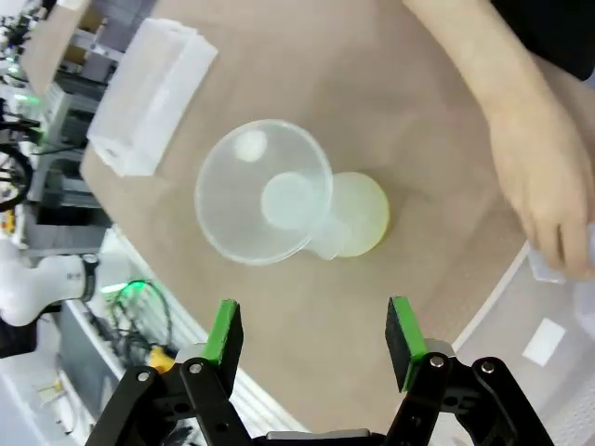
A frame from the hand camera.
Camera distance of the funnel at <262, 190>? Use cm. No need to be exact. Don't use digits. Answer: twenty-eight centimetres
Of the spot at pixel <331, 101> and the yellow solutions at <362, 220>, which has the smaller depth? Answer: the yellow solutions at <362, 220>
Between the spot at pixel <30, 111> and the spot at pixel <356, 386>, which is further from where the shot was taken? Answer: the spot at pixel <30, 111>
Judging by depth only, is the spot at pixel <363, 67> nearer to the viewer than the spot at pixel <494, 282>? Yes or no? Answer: no
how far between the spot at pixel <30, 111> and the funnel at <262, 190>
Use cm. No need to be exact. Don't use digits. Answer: two hundred twenty-five centimetres
